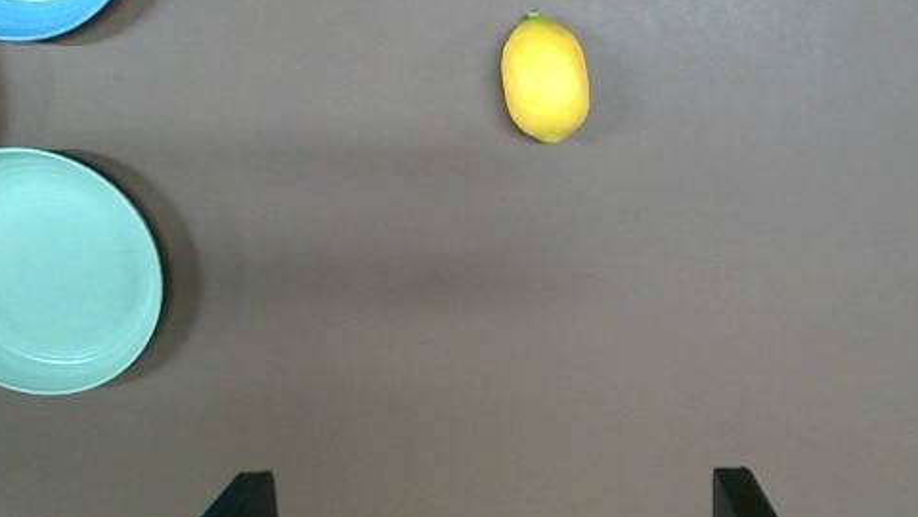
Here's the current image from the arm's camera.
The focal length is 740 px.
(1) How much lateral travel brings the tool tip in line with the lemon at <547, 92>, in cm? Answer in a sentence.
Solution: Taken left-right from the claw, the lemon at <547, 92> is located 1.6 cm to the right.
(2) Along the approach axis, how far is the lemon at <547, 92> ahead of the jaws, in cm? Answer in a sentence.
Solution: The gripper's remaining advance to be level with the lemon at <547, 92> is 34.8 cm.
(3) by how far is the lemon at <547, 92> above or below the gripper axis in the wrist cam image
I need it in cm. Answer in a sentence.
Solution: Viewed through the wrist-mounted camera, the lemon at <547, 92> is displaced vertically from the gripper's boresight by 9.8 cm up.
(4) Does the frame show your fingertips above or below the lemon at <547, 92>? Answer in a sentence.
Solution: The fingertips appear below the lemon at <547, 92> in the frame.
